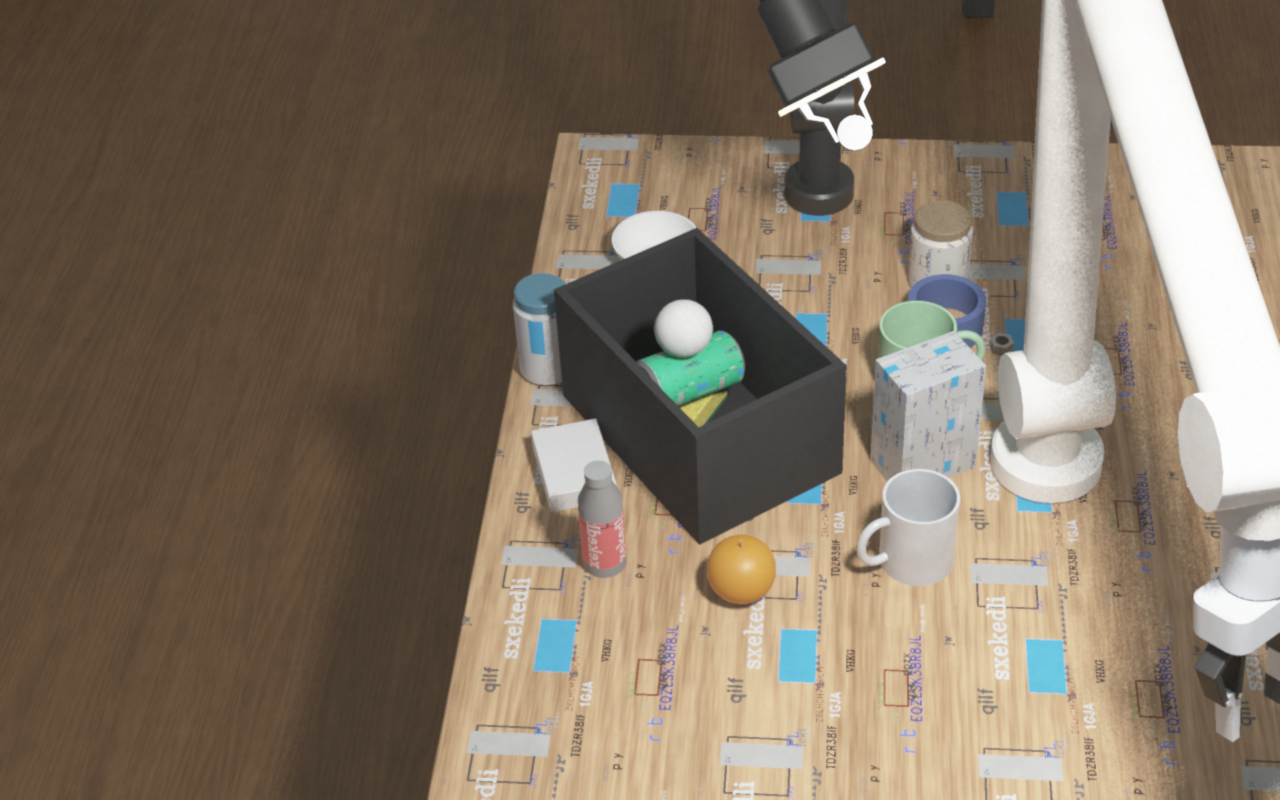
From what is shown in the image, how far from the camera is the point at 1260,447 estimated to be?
1.605 meters

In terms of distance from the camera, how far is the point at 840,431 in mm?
2314

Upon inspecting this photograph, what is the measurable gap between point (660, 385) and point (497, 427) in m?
1.042

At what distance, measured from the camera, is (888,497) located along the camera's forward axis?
2.226m

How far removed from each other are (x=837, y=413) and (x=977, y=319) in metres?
0.298

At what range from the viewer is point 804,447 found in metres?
2.294

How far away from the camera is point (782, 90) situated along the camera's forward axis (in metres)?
2.260

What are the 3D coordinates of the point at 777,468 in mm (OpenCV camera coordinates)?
(155, 77, 2288)

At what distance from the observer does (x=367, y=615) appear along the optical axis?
3055mm

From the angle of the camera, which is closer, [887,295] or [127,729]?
[887,295]

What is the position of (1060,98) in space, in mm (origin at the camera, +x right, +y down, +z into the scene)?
(422, -302, 2040)

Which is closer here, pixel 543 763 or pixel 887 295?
pixel 543 763

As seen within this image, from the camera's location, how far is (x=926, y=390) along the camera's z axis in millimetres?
2233

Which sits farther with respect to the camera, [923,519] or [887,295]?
[887,295]

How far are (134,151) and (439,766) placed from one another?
2195 millimetres

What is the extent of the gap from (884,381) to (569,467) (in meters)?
0.377

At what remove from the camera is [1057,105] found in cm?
204.6
